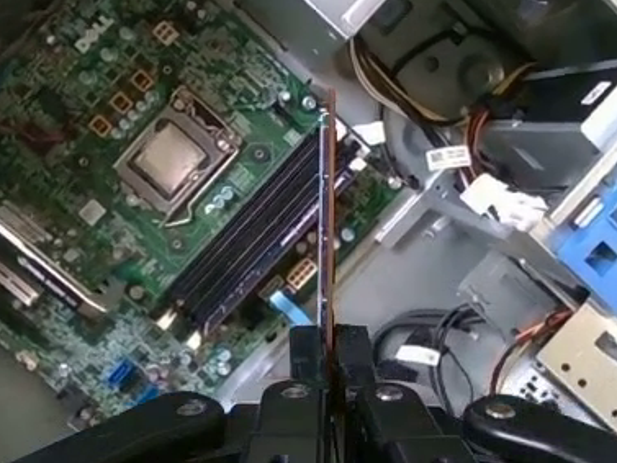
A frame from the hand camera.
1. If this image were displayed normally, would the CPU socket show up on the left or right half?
left
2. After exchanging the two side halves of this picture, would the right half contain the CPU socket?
yes
